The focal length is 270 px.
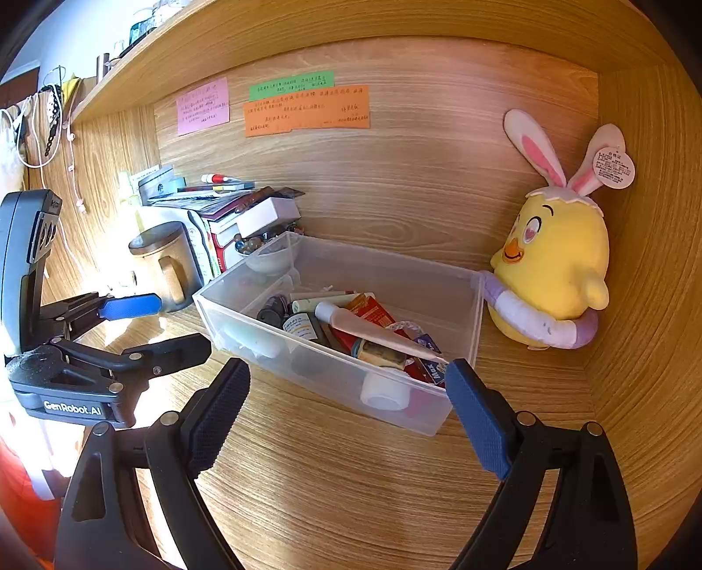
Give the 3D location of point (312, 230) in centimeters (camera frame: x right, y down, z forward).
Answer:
(-5.6, -10.0, 43.5)

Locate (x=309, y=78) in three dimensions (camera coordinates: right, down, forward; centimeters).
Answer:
(-5.2, -29.9, 29.3)

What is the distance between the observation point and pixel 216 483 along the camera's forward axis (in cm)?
16.1

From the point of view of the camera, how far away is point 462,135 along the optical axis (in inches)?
11.03

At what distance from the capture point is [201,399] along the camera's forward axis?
0.076 m

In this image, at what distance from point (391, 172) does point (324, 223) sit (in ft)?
0.443

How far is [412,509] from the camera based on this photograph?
14.6 centimetres

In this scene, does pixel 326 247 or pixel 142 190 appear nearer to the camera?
pixel 326 247

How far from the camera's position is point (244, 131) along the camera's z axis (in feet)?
1.215

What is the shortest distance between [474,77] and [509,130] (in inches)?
3.13

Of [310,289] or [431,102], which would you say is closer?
[431,102]

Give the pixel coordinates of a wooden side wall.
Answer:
[650,263]

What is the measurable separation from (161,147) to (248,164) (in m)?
0.257

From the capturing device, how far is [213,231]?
0.364 metres

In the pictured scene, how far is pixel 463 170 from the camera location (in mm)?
307

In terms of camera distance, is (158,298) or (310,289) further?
(310,289)

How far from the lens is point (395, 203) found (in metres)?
0.367

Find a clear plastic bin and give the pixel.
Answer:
[334, 377]

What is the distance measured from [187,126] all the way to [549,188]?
1.944 ft
